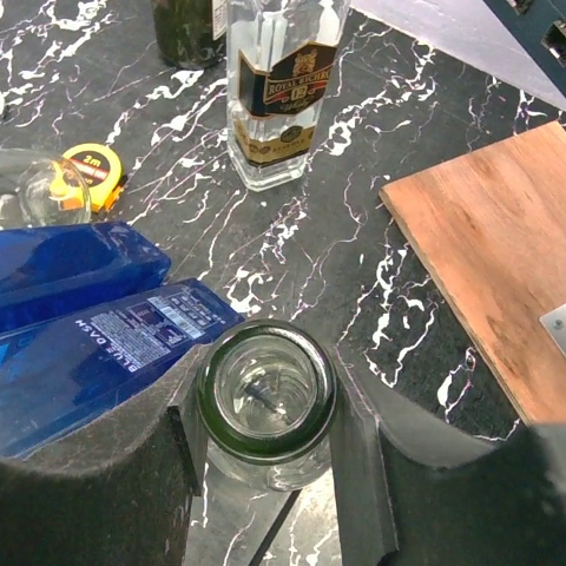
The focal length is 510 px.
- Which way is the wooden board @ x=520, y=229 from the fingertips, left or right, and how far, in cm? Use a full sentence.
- Laterally, the wooden board @ x=520, y=229 lies away from the gripper tips by 23.3 cm right.
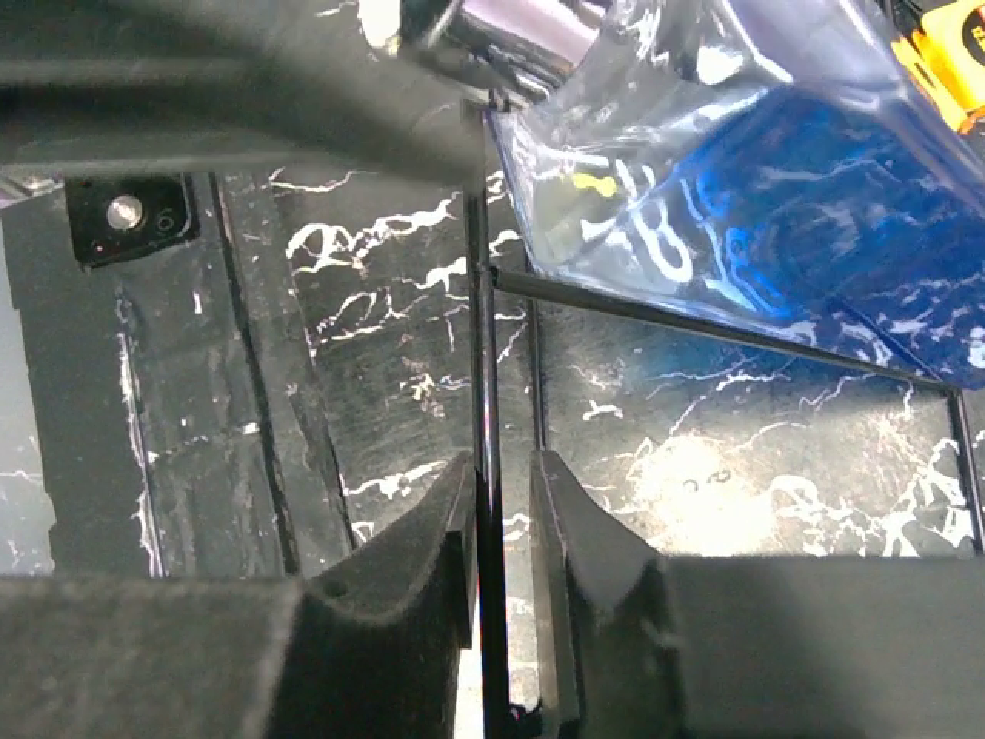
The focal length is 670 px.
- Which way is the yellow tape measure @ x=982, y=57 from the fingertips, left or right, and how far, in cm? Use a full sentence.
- Laterally, the yellow tape measure @ x=982, y=57 lies away from the gripper tips by 23.0 cm right.
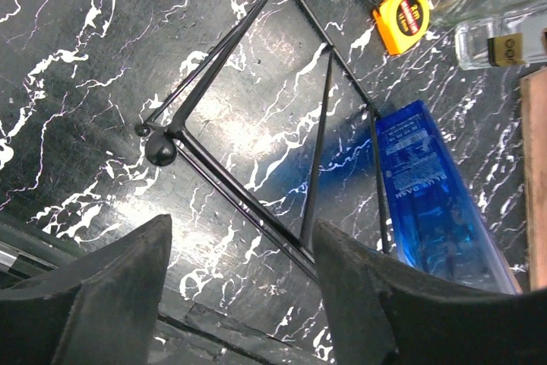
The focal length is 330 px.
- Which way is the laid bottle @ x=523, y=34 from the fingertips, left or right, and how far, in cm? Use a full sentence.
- Laterally, the laid bottle @ x=523, y=34 lies away from the gripper tips by 29.4 cm right.
